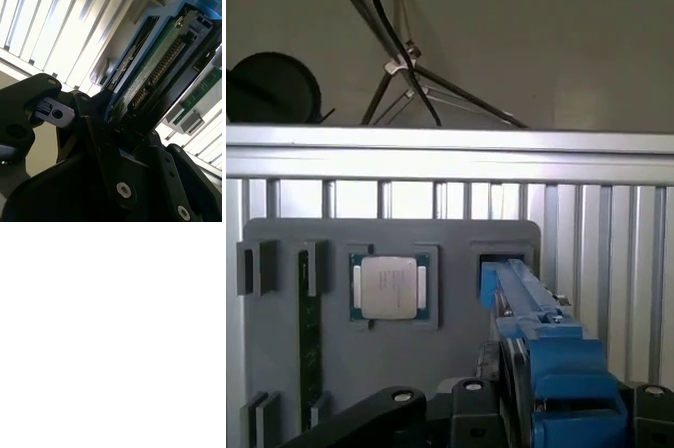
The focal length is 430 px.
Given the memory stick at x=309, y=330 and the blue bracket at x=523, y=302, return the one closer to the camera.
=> blue bracket
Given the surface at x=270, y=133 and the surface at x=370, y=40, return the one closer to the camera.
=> surface at x=270, y=133
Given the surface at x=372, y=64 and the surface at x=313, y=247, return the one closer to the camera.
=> surface at x=313, y=247
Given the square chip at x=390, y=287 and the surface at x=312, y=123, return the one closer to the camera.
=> square chip at x=390, y=287
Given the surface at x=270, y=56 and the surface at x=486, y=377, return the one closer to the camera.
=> surface at x=486, y=377
